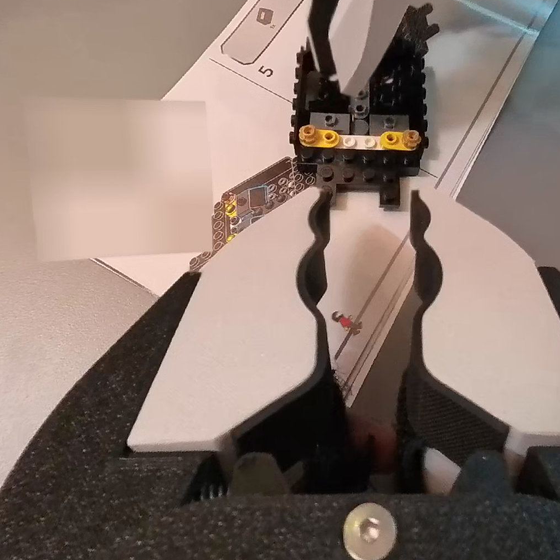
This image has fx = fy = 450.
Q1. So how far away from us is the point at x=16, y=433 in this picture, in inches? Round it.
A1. 6 inches

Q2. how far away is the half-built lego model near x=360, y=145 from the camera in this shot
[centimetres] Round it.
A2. 17 centimetres

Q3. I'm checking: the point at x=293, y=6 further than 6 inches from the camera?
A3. Yes

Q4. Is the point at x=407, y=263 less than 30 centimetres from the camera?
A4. Yes

